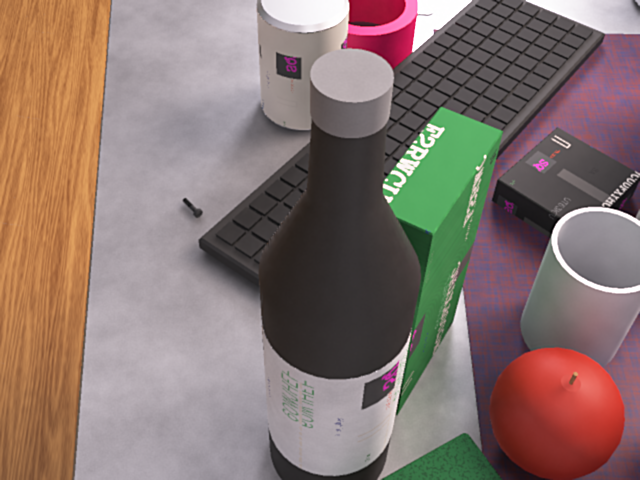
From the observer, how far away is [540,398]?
1.536 ft

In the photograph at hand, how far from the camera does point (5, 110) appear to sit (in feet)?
5.545

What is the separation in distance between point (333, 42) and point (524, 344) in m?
0.276

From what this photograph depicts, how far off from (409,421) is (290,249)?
0.230 metres

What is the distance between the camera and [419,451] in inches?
20.55

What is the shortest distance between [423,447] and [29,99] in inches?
56.54

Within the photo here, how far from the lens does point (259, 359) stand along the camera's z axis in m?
0.563

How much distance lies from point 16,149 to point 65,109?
141 millimetres

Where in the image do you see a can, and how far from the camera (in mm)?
(295, 53), 643 mm

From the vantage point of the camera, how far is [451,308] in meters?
0.549

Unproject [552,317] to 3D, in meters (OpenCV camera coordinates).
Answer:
(0.152, 0.051, 0.530)

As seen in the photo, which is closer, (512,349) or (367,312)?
(367,312)

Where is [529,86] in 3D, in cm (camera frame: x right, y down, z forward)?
(18.8, -13.8, 72.9)

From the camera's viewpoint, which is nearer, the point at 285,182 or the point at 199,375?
the point at 199,375

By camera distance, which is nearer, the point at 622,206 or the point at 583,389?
the point at 583,389

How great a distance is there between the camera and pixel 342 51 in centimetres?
30.0

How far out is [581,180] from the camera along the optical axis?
640 mm

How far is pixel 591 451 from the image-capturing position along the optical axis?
464 mm
